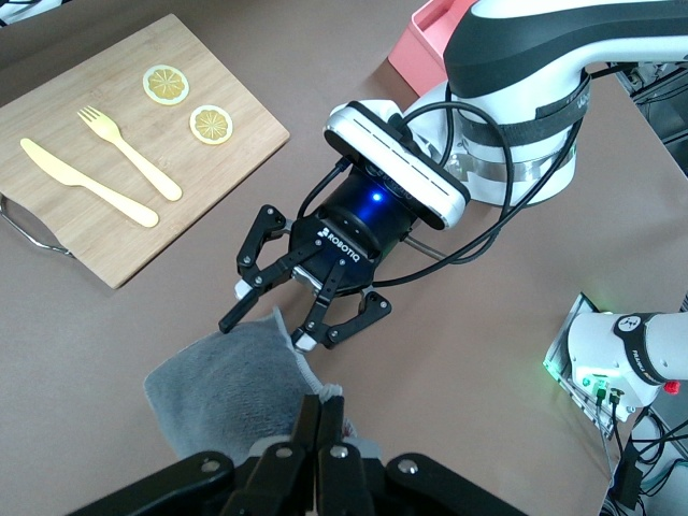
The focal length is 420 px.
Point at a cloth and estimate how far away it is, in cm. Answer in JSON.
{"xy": [232, 382], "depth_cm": 22.6}
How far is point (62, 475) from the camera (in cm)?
46.2
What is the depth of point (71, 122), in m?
0.528
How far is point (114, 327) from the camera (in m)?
0.513
